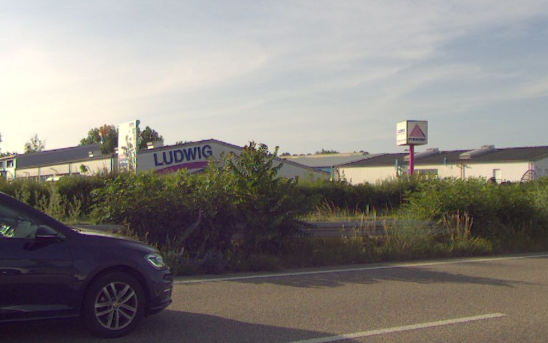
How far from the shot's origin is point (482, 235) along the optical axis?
585 inches

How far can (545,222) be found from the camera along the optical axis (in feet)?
56.0

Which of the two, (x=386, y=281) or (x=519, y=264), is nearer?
(x=386, y=281)

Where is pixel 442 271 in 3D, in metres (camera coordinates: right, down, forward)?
(2.73, 1.57, 10.73)

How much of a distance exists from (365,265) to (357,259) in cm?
73

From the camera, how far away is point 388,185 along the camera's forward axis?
4549cm

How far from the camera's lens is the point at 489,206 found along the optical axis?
51.4 feet

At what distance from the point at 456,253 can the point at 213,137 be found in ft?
160

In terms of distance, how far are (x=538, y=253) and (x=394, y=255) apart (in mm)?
3340

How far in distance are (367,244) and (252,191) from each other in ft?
8.46

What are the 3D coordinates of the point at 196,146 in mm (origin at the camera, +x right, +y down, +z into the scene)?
(-7470, -2275, 60081)

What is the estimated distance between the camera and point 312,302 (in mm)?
7736

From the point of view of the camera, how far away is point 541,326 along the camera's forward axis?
6888mm

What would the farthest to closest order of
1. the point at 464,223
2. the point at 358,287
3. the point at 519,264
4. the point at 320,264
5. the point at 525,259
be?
the point at 464,223 > the point at 525,259 > the point at 519,264 > the point at 320,264 > the point at 358,287

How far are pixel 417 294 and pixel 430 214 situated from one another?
665 centimetres

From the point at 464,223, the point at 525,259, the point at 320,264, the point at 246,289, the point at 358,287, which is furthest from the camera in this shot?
the point at 464,223

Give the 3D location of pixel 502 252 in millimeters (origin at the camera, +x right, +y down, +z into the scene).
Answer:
(4692, 1633, 13775)

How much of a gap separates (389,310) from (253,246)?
4.53m

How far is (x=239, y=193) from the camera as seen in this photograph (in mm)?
11970

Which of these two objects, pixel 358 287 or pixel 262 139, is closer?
pixel 358 287

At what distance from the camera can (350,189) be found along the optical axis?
4385cm

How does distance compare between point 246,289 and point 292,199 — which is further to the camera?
point 292,199

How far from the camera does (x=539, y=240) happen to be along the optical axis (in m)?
16.3
